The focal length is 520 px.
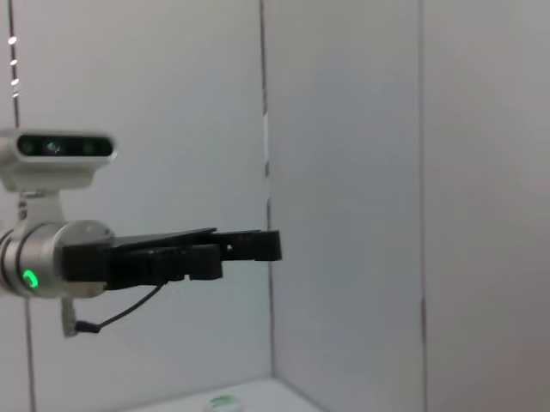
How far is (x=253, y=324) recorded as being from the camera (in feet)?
3.112

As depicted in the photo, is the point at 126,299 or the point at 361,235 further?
the point at 126,299

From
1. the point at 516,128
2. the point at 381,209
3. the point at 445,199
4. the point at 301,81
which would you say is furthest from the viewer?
the point at 301,81

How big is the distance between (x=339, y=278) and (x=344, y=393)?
0.554ft

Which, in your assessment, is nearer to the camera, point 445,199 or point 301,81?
point 445,199

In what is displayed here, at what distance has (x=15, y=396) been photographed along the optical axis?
2.564 feet

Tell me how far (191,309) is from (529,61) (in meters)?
0.643

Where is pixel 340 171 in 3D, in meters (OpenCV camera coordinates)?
(0.085, -0.051, 0.741)

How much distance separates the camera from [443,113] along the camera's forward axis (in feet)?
1.847

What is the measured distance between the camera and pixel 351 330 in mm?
740

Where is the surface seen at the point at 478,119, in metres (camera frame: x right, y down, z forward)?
(0.197, -0.087, 0.523)

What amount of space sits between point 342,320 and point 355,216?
159 mm

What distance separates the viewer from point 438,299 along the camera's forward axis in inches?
23.13

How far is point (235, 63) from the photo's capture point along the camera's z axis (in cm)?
90.0

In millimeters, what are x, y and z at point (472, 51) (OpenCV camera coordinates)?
(191, -156, 524)

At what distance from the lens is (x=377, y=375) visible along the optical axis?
0.693m

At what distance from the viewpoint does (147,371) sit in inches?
34.21

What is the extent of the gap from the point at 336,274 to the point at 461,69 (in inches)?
13.64

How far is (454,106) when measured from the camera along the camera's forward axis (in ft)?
1.804

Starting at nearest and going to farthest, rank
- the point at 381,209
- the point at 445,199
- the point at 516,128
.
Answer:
1. the point at 516,128
2. the point at 445,199
3. the point at 381,209

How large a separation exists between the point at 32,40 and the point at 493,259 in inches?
27.12

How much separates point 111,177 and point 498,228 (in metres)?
0.576

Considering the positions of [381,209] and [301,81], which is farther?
[301,81]
